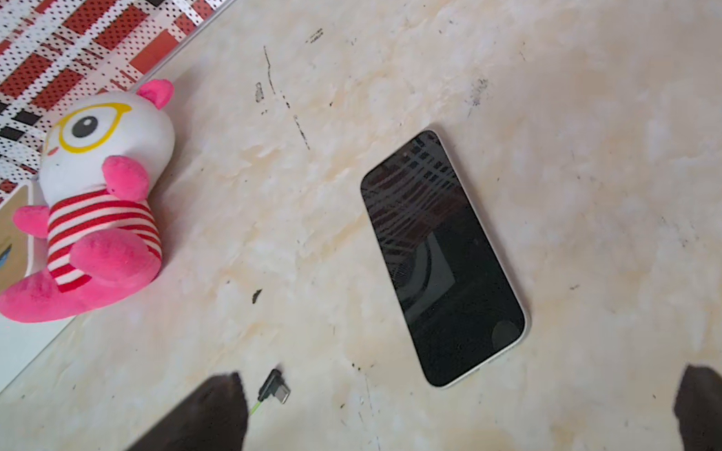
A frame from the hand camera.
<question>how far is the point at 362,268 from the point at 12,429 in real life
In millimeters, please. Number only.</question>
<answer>397</answer>
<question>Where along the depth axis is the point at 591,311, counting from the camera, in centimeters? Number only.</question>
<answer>24</answer>
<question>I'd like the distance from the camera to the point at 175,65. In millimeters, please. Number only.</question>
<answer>582</answer>
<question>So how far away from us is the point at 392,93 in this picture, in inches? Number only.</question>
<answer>15</answer>
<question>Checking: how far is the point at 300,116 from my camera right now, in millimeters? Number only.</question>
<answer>427</answer>
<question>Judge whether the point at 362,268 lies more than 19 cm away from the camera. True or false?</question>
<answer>true</answer>
